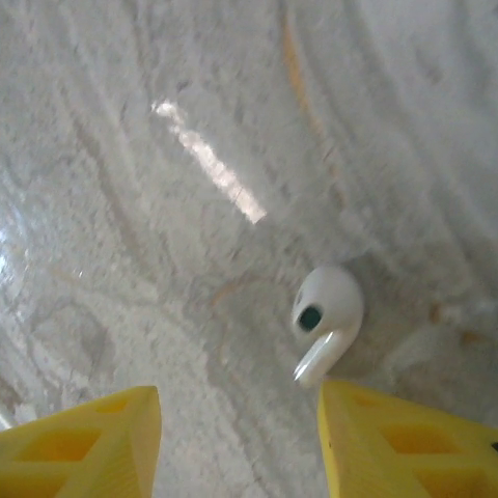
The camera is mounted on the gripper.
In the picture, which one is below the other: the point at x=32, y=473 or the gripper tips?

the point at x=32, y=473

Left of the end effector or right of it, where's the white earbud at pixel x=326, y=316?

right

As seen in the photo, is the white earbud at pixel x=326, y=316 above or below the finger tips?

above

